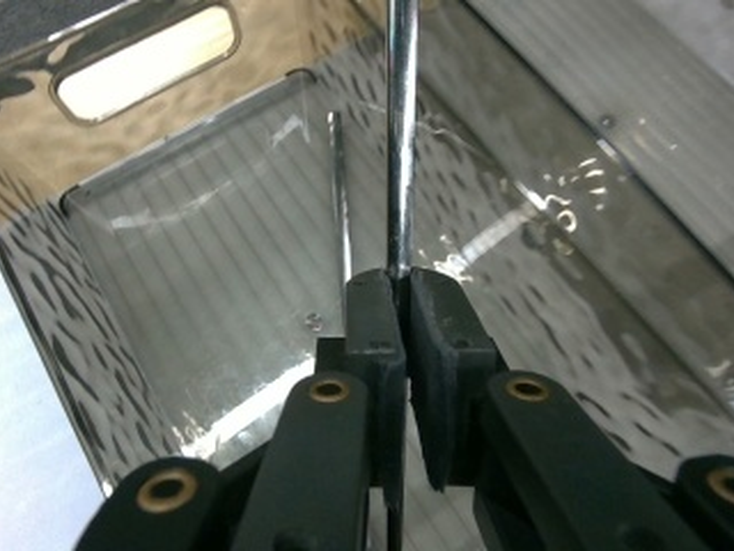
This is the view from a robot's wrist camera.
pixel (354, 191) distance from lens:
24.7 cm.
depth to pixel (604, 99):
27.0 cm.
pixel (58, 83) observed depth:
20.1 cm.
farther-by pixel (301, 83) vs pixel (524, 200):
4.4 cm.
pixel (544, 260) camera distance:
22.6 cm.
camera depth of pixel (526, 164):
21.3 cm.
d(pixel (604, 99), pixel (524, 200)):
9.4 cm.
